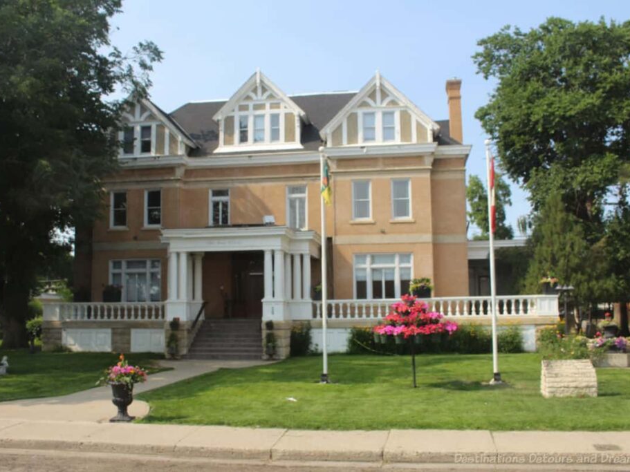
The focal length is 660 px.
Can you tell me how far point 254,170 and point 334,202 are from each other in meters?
3.91

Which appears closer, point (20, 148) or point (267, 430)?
point (267, 430)

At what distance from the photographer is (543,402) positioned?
493 inches

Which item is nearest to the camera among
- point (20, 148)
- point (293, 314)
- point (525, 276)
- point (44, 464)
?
point (44, 464)

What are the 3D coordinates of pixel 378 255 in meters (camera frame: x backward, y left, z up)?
(-28.50, -2.75, -0.84)

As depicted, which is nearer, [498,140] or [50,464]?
[50,464]

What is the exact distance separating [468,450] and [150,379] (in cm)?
1084

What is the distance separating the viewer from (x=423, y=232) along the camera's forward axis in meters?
28.0

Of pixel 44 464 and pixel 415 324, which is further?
pixel 415 324

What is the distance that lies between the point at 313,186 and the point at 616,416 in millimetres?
19302

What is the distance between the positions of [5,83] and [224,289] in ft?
43.5

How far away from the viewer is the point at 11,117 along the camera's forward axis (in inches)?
801

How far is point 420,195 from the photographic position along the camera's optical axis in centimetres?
2804

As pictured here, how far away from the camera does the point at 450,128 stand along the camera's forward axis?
30067 millimetres

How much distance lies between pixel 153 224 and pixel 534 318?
1692 cm

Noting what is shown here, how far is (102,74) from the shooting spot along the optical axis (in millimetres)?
26138

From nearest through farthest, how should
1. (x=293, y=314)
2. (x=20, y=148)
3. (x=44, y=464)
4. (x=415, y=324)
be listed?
(x=44, y=464) → (x=415, y=324) → (x=20, y=148) → (x=293, y=314)

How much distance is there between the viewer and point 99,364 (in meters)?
21.5

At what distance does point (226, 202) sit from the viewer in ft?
97.7

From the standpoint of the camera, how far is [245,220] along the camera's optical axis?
2928 cm

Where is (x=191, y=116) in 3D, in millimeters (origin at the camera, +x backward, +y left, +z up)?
(-33563, 6312, 6133)

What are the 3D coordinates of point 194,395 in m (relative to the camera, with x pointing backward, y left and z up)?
(-14.45, 2.66, -3.53)

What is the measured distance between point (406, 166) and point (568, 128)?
9.23 metres
